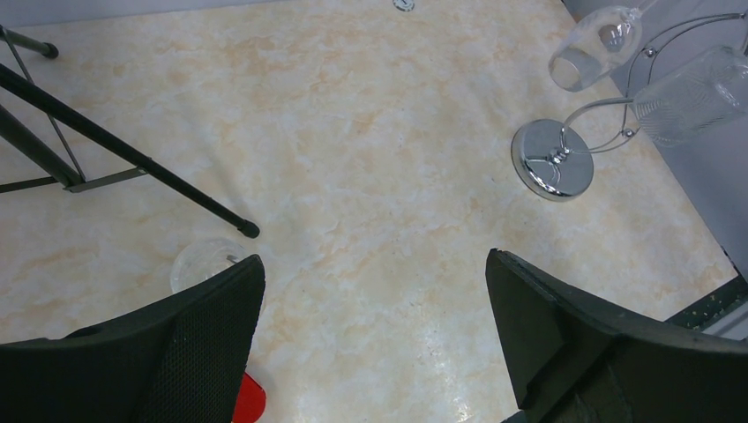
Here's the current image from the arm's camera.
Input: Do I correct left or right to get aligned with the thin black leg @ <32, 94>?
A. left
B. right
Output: A. left
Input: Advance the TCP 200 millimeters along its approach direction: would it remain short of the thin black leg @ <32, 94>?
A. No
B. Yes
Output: A. No
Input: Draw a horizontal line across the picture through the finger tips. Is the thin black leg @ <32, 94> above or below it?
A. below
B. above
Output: B. above
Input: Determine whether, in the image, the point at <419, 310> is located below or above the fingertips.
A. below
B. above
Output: A. below
